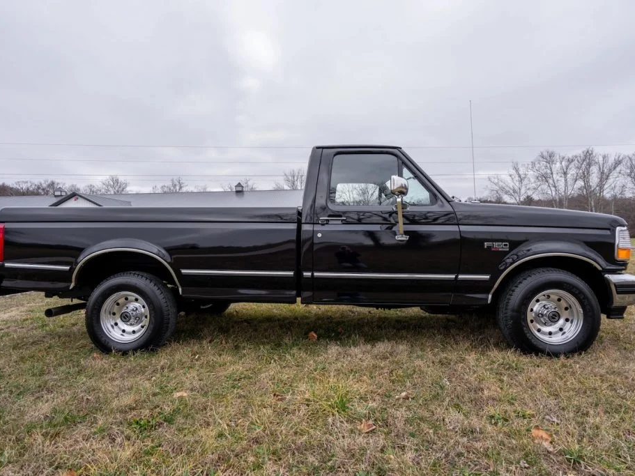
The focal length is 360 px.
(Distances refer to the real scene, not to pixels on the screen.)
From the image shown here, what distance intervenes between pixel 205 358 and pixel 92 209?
1.78 metres

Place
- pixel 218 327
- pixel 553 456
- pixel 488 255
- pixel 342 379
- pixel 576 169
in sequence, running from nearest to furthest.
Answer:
pixel 553 456 → pixel 342 379 → pixel 488 255 → pixel 218 327 → pixel 576 169

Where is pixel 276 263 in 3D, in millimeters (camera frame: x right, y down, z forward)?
(-377, 236, 3253)

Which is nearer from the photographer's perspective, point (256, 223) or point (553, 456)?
point (553, 456)

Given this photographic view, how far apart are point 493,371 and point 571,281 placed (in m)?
1.05

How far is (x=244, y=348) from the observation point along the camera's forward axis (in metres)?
3.40

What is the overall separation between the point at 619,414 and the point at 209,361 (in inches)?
115

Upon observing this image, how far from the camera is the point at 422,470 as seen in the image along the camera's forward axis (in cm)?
174

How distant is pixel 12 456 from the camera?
1855 mm

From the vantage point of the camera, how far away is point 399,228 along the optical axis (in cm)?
313

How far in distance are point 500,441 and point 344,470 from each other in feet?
2.90

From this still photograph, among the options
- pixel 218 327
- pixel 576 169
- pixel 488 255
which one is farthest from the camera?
pixel 576 169

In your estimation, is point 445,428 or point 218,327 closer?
point 445,428

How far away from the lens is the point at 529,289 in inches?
120

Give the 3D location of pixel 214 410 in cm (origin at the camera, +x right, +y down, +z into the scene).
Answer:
(-66, 110, 226)

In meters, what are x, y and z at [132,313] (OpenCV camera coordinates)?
(-1.73, 0.71, 3.34)

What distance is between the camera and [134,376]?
278 cm

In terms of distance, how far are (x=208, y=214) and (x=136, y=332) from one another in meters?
1.30

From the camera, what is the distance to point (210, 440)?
77.4 inches

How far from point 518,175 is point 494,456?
49710 millimetres

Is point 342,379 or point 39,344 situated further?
point 39,344

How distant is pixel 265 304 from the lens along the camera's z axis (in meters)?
5.44

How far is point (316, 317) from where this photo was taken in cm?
456
